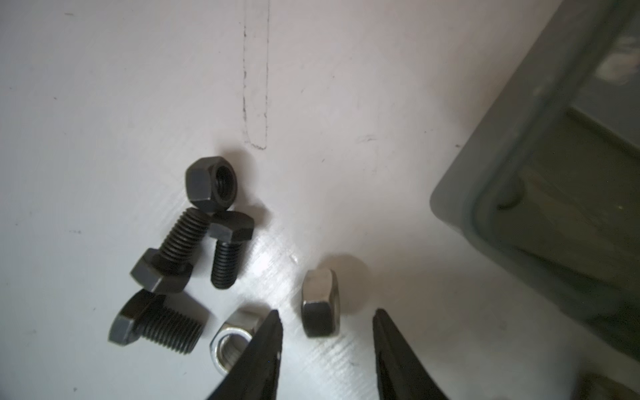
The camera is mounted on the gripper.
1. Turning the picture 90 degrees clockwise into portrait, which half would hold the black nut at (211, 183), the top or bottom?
top
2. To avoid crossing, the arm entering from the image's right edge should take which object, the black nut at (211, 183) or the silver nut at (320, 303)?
the silver nut
